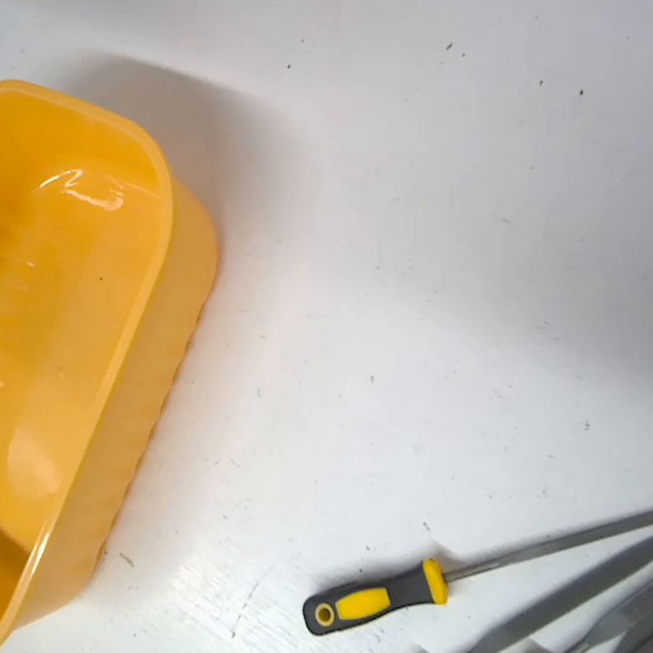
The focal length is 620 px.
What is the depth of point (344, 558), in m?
0.272
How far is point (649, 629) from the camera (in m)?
0.222
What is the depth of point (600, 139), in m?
0.253
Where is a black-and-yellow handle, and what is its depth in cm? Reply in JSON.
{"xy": [355, 603], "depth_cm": 25.3}
